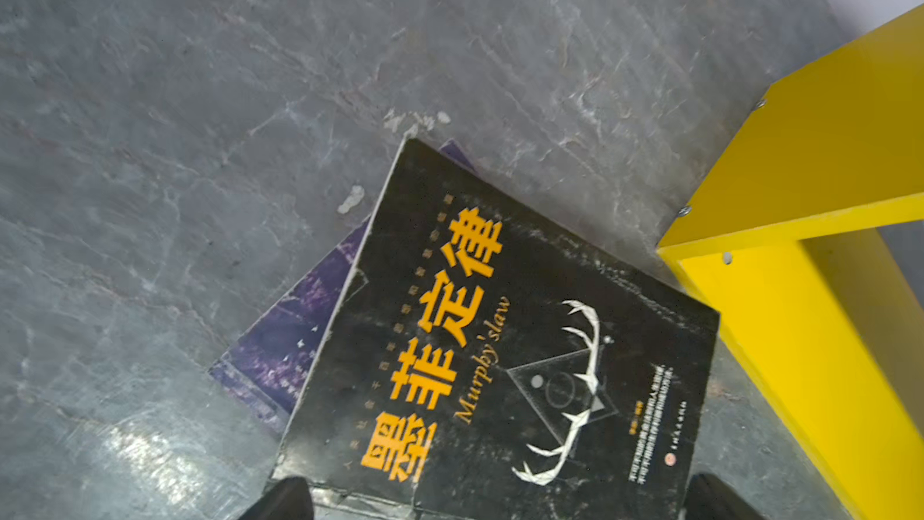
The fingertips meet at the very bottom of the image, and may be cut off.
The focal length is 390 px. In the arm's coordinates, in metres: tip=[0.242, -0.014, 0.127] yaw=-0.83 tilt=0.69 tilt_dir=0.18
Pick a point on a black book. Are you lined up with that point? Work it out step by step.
Black book: at (496, 415)
Going straight down, the gripper lands at: (404, 420)
Gap right in the image: about 0.045 m
Gap up in the image: about -0.002 m
Image right, in the arm's axes = (cos(yaw), sin(yaw)) = (cos(-0.83), sin(-0.83)) = (0.675, -0.738)
Image up, in the arm's axes = (-sin(yaw), cos(yaw)) = (0.738, 0.675)
Move = gap right * image right + gap up * image up = 0.045 * (0.675, -0.738) + (-0.002) * (0.738, 0.675) = (0.029, -0.035) m
Goal = tip + move = (0.242, -0.014) + (0.029, -0.035) = (0.271, -0.049) m
Distance to move = sqrt(0.029^2 + (-0.035)^2) = 0.045 m
Lined up (within 0.02 m)? 0.045 >= 0.02, so no
